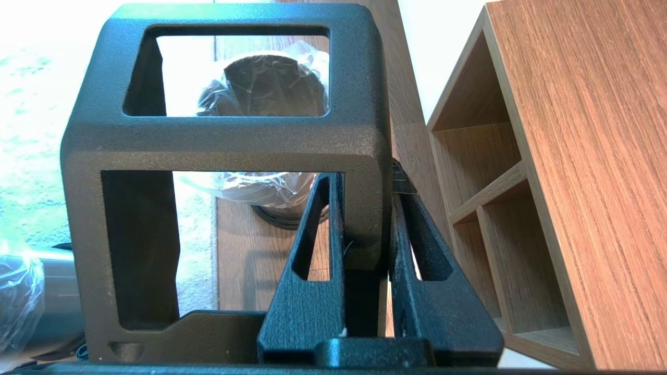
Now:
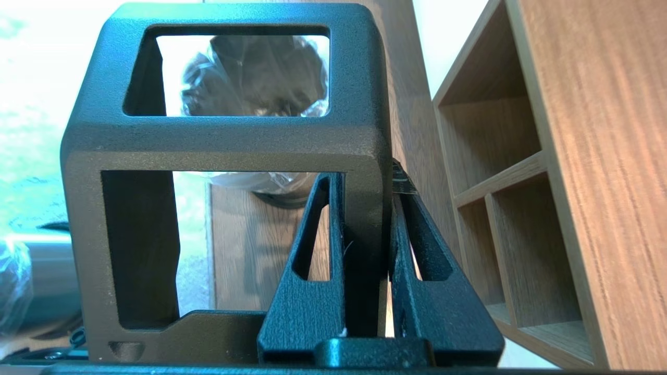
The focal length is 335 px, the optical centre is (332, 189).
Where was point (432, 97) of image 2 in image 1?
[426, 122]
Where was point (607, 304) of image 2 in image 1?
[586, 295]
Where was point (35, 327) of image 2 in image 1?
[41, 346]
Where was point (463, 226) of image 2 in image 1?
[458, 241]
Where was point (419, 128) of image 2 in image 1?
[415, 152]
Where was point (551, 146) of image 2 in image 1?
[528, 155]
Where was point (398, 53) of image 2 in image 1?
[394, 84]
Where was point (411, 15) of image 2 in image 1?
[405, 51]
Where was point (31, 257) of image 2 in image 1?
[44, 273]
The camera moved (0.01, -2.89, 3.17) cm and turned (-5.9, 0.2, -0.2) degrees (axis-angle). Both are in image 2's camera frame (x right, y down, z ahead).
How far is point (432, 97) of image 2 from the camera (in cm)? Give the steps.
Same point in image 1: (426, 122)
Lens distortion: small
Without the rotation = (426, 122) rotated by (5.9, -0.2, 0.2) degrees = (428, 86)
Parallax in y = 86 − 97 = -11 px
Pixels from centre = 86 − 189 = -103 px
Depth = (focal length × move down − pixels from centre × move ahead) / parallax = (335 × (-2.89) − (-103) × 3.17) / (-11) = (-968.15 − (-326.51)) / (-11) = -641.64 / (-11) = 58.3 cm
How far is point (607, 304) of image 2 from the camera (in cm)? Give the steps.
Same point in image 1: (586, 295)
Lens distortion: small
Without the rotation = (586, 295) rotated by (5.9, -0.2, 0.2) degrees = (577, 259)
Parallax in y = 259 − 304 = -45 px
Pixels from centre = 259 − 189 = 70 px
Depth = (focal length × move down − pixels from centre × move ahead) / parallax = (335 × (-2.89) − 70 × 3.17) / (-45) = (-968.15 − 221.9) / (-45) = -1190.05 / (-45) = 26.4 cm
